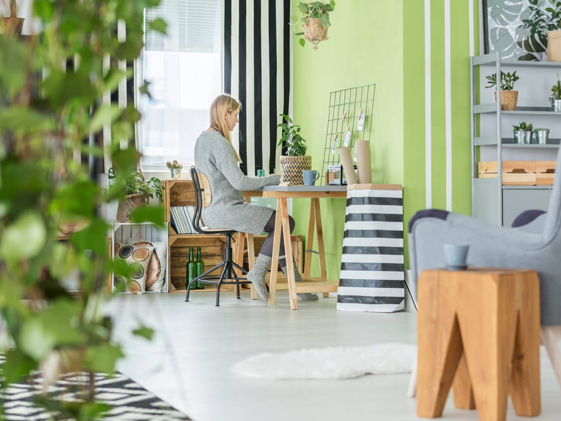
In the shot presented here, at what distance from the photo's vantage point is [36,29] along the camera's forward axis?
1114 millimetres

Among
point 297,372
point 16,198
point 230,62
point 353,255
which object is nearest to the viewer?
point 16,198

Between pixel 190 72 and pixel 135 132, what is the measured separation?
79 cm

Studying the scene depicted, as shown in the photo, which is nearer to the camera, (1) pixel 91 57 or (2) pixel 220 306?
(1) pixel 91 57

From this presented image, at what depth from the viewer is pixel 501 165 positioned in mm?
8705

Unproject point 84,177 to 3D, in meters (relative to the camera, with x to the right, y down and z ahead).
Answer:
(-0.14, -0.02, 1.06)

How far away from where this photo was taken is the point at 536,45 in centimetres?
939

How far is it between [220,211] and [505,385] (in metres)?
6.24

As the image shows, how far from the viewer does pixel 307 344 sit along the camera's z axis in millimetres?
6453

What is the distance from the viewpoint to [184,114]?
12468 mm

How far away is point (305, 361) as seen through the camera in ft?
18.0

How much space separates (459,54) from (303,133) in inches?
132

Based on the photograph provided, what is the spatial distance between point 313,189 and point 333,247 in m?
1.77

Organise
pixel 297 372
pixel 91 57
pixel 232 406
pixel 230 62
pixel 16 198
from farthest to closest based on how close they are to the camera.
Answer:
1. pixel 230 62
2. pixel 297 372
3. pixel 232 406
4. pixel 91 57
5. pixel 16 198

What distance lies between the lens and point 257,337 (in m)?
6.92

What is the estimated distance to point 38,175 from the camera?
0.89m

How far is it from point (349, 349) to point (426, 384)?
2129 mm

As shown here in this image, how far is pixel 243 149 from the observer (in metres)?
12.7

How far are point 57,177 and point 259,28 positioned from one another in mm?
11923

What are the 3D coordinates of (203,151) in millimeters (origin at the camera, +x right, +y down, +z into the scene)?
(-521, -402, 9752)

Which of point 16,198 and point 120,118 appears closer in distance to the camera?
point 16,198

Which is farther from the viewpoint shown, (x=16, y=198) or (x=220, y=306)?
(x=220, y=306)

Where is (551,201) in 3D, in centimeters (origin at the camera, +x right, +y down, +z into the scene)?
(74, -3, 394)
